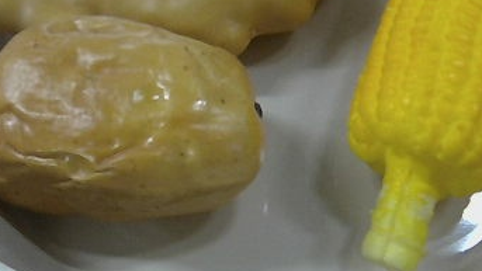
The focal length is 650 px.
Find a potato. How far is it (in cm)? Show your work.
Pixel: (101, 117)
Opposite edges: (102, 218), (124, 20)
Apparent size = sqrt((124 - 102)**2 + (218 - 20)**2) = 199 px
Real size ~ 5.9 cm
Distance from the camera = focal length * real size / apparent size = 650 * 5.9 / 199 = 19.3 cm
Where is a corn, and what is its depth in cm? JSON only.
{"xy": [464, 37], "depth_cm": 18.7}
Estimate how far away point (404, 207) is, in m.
0.19
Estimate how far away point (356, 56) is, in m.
0.23
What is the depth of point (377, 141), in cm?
19.1
